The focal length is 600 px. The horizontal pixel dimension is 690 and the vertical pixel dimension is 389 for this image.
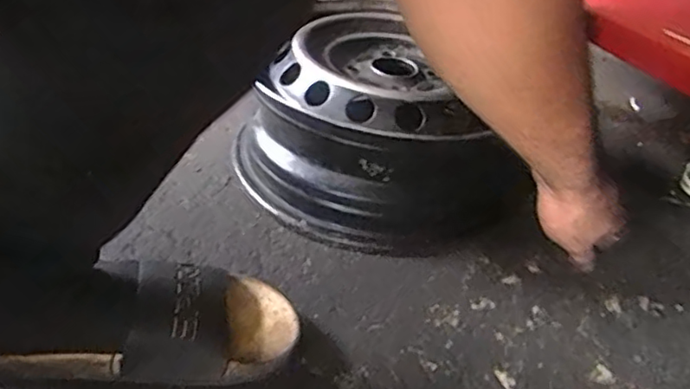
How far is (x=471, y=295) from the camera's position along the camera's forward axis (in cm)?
61.3

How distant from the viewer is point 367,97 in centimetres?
63.5

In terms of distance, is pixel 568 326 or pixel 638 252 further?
pixel 638 252

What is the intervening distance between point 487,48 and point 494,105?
0.046 metres

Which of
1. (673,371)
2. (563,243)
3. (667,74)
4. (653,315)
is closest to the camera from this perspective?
(667,74)

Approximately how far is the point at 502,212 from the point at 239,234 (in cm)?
29.8

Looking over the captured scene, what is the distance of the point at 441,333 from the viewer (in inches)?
22.38

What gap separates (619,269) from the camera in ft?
2.204

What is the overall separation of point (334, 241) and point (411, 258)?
87 mm

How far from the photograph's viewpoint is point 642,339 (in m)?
0.590

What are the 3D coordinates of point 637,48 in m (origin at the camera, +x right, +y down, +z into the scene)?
(0.161, -0.080, 0.329)

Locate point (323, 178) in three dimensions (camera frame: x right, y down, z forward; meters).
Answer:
(-0.023, -0.017, 0.645)

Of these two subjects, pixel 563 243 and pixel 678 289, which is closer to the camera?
pixel 563 243

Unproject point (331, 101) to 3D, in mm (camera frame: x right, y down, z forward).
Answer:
(-15, -100, 654)

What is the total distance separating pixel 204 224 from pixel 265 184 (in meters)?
0.085

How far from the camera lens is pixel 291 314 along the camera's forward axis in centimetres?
53.9

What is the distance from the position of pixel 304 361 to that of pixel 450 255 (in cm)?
21.3

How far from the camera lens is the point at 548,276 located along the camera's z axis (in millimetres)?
649

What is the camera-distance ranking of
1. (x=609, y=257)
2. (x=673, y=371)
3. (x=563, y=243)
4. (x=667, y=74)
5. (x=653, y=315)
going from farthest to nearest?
(x=609, y=257) > (x=653, y=315) > (x=673, y=371) > (x=563, y=243) > (x=667, y=74)

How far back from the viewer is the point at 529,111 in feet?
1.119

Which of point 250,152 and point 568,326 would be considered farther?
point 250,152

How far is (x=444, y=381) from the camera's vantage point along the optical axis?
0.524 m

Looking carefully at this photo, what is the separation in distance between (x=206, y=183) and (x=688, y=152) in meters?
0.715
